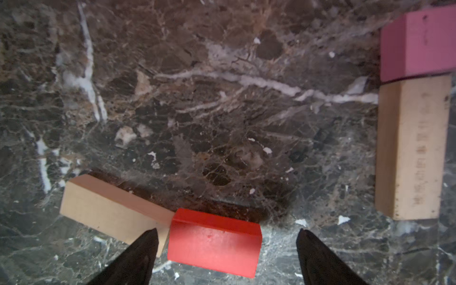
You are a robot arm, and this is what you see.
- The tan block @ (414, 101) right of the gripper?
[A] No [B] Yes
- B
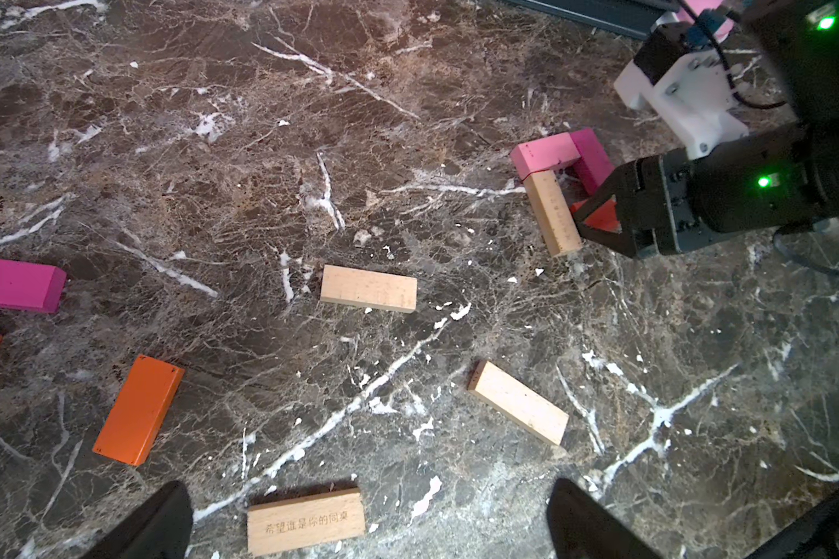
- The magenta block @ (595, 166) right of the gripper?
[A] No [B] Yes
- B
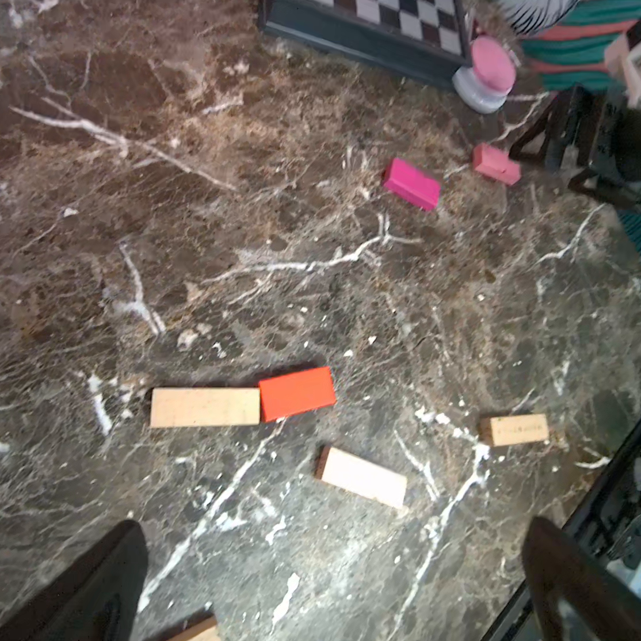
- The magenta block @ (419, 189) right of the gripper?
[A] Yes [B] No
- A
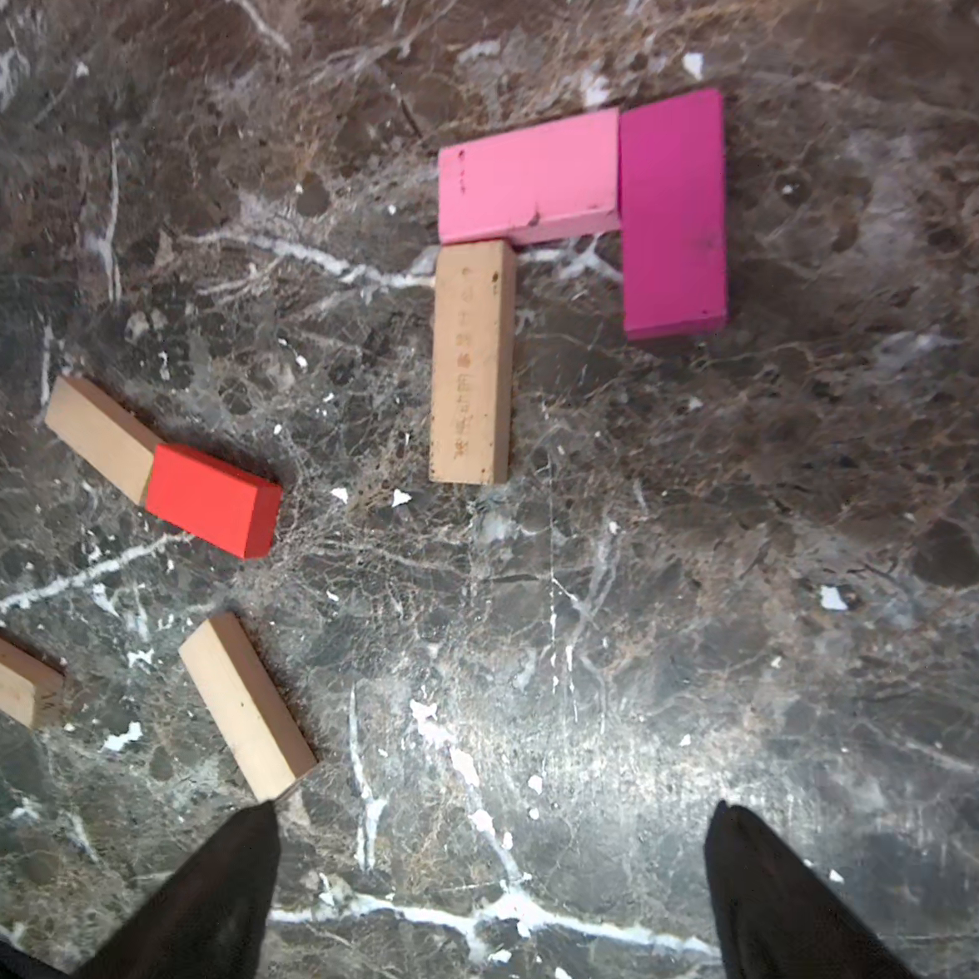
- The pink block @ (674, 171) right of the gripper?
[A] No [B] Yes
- B
